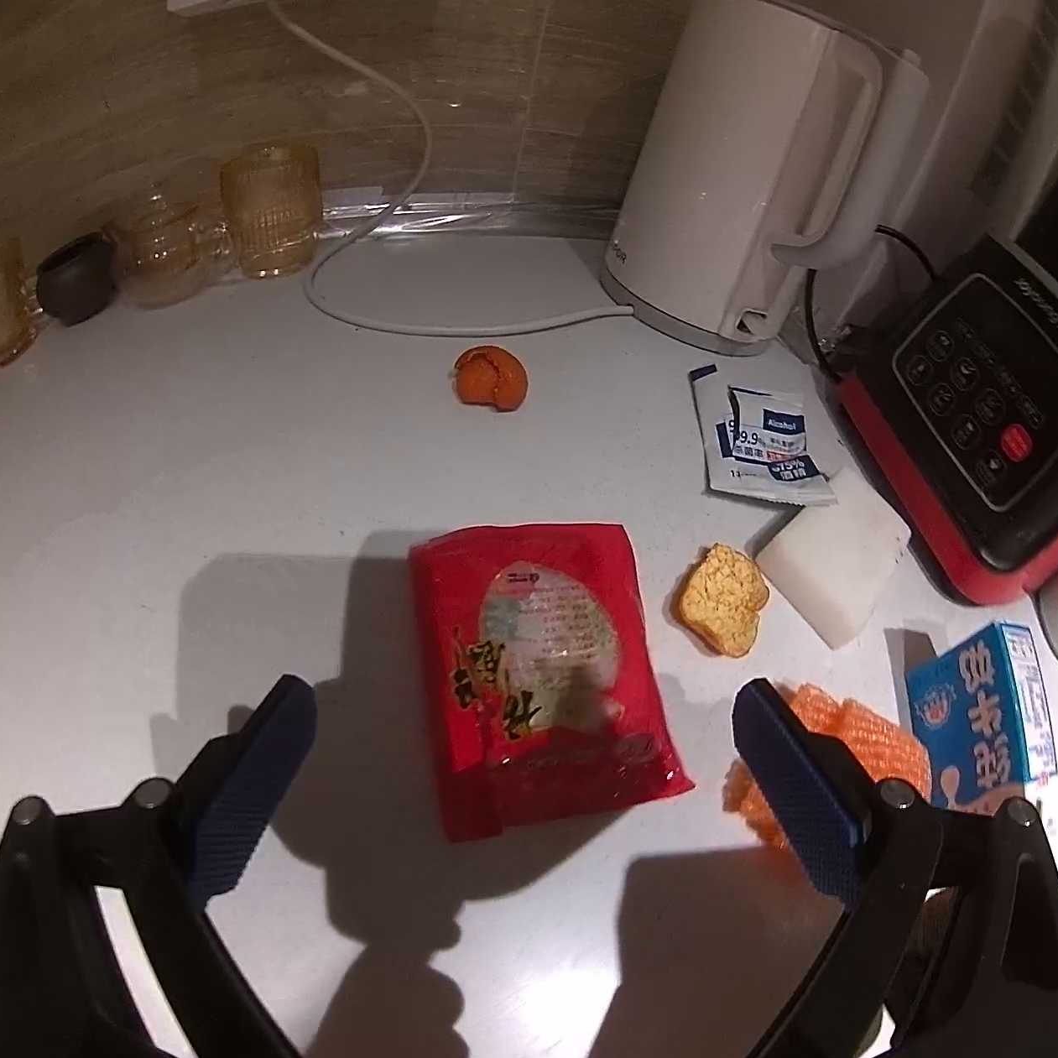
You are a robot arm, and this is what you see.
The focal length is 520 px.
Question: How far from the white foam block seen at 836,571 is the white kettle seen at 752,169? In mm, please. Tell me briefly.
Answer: Roughly 231mm in a straight line.

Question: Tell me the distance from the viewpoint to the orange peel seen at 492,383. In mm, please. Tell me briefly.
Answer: I'd estimate 245mm.

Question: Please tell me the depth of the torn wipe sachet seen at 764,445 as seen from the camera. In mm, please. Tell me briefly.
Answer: Somewhere near 273mm.

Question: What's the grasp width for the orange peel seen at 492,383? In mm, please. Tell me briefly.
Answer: That'd be about 38mm.

